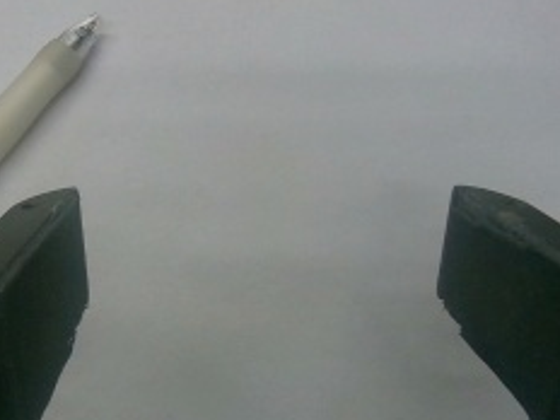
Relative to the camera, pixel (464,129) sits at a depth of 15.2 centimetres.
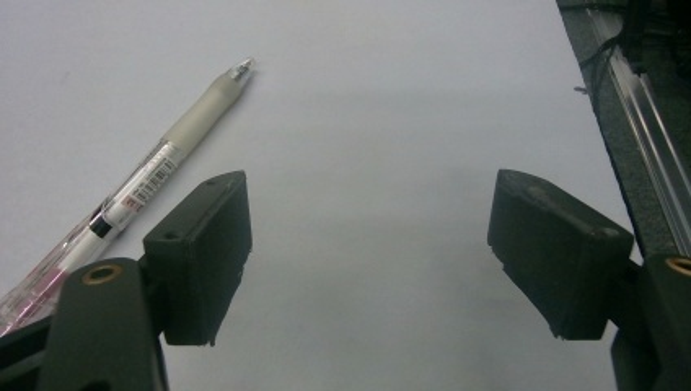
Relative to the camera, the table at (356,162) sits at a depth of 14.5 centimetres.
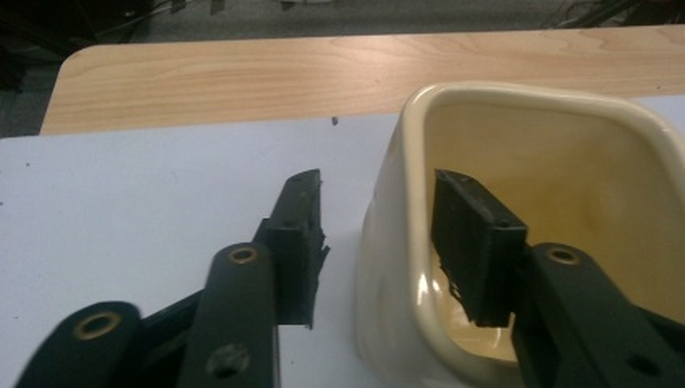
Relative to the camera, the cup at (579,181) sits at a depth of 12.7 centimetres.
